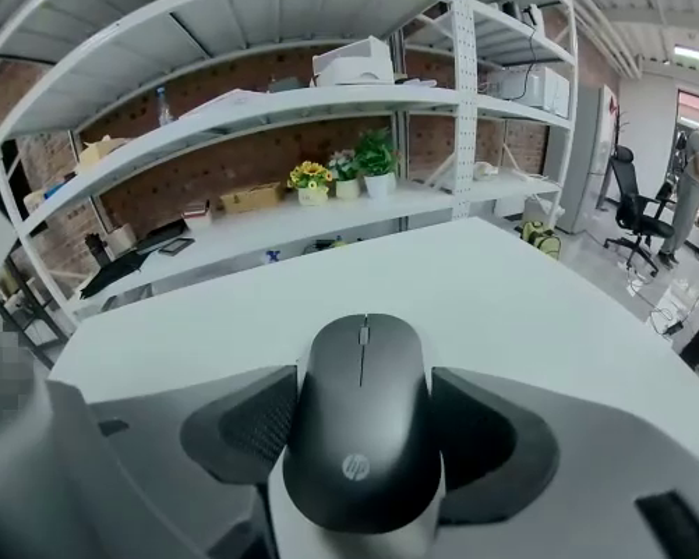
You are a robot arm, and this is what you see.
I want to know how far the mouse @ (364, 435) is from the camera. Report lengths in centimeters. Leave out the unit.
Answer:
7.2
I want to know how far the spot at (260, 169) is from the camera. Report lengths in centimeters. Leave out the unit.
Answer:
112.9
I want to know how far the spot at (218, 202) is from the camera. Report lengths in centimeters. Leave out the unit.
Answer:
117.0
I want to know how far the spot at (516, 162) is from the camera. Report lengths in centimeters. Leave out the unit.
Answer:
158.9
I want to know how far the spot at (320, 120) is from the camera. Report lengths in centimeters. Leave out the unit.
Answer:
105.1
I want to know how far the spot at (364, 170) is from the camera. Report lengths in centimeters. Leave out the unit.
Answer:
78.6
